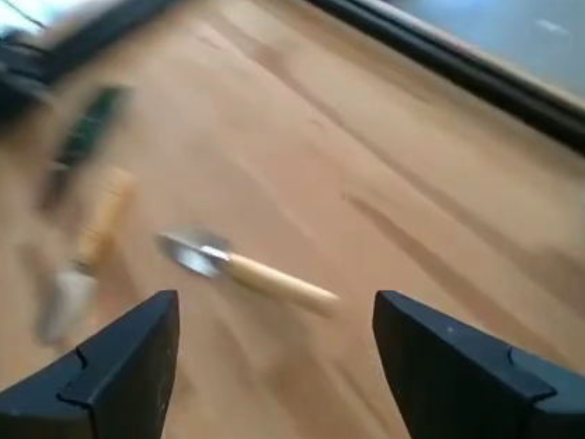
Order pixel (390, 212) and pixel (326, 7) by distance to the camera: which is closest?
pixel (390, 212)
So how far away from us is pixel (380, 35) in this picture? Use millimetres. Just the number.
457
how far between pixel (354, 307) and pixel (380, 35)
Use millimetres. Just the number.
280
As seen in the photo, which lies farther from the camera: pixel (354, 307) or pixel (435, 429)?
pixel (354, 307)
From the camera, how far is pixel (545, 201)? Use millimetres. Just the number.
331
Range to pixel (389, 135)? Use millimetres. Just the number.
394
